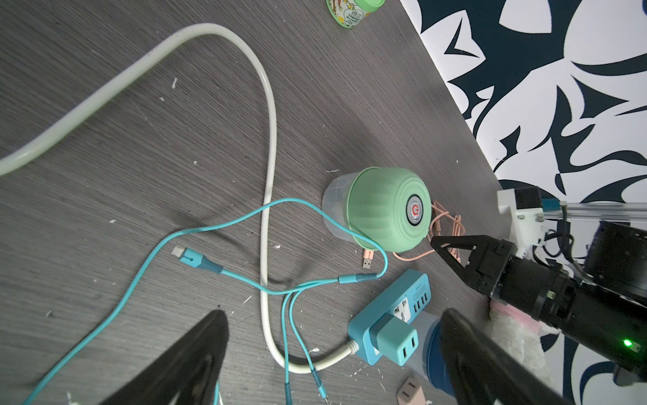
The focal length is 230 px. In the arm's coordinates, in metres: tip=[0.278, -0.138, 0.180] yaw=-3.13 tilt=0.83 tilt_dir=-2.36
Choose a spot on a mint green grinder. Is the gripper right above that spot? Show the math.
Mint green grinder: at (378, 200)
Going straight down, the gripper lands at: (229, 259)
Error right in the image ≈ 0.105 m
Error up in the image ≈ 0.054 m
Image right, in the arm's axes = (cos(yaw), sin(yaw)) = (cos(-3.13), sin(-3.13)) = (-1.000, -0.012)
Image up, in the arm's axes = (-sin(yaw), cos(yaw)) = (0.012, -1.000)
Move = error right · image right + error up · image up = 0.105 · (-1.000, -0.012) + 0.054 · (0.012, -1.000) = (-0.104, -0.055) m
Goal = tip + move = (0.278, -0.138) + (-0.104, -0.055) = (0.174, -0.193) m
Length of the move = √((-0.104)² + (-0.055)²) = 0.118 m
Lined up (within 0.02 m)? 0.118 ≥ 0.02, so no
